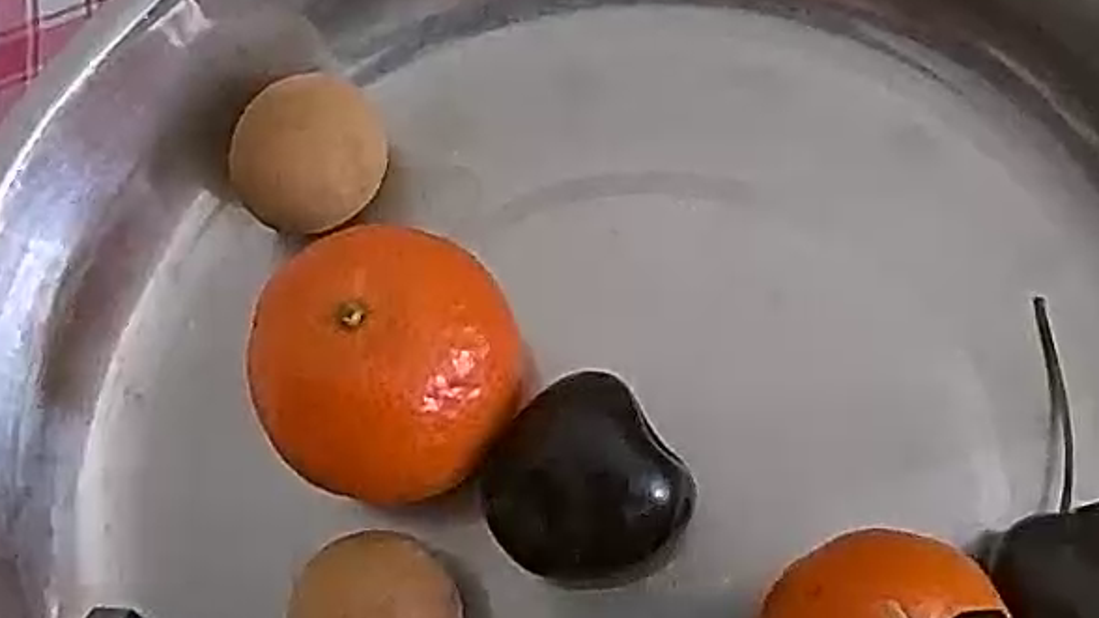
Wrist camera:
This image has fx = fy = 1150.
Question: Based on the image, is the tangerine at [382, 365] less than 0.94 inches across?
Answer: No.

Question: In terms of the image's left and right, which way does the metal bowl at [767, 86] go to reach the tangerine at [382, 365]?
Answer: Left.

Question: If the metal bowl at [767, 86] were slid to the tangerine at [382, 365], which way would it move in the image, down or up?
Answer: Down.

